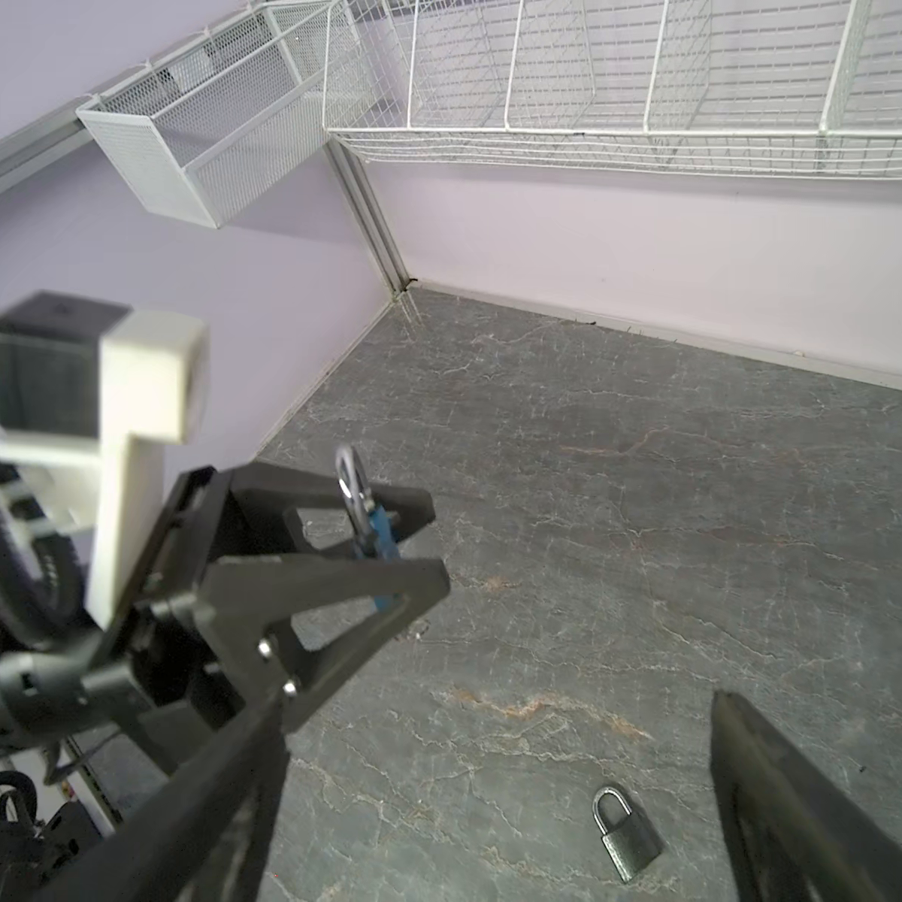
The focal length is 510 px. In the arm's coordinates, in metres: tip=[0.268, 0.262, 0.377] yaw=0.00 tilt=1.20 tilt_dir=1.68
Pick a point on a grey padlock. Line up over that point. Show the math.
Grey padlock: pixel (625, 835)
Where the gripper would land: (628, 854)
Offset right in the image ≈ -0.001 m
Offset up in the image ≈ 0.011 m
Image right, in the arm's axes = (cos(yaw), sin(yaw)) = (cos(0.00), sin(0.00)) = (1.000, 0.000)
Image up, in the arm's axes = (-sin(yaw), cos(yaw)) = (0.000, 1.000)
Move = offset right × image right + offset up × image up = -0.001 × (1.000, 0.000) + 0.011 × (0.000, 1.000) = (-0.001, 0.011) m
New position = tip + move = (0.268, 0.262) + (-0.001, 0.011) = (0.267, 0.273) m
Length of the move = √((-0.001)² + 0.011²) = 0.011 m
Lined up before the move (within 0.02 m)? 0.011 < 0.02, so yes
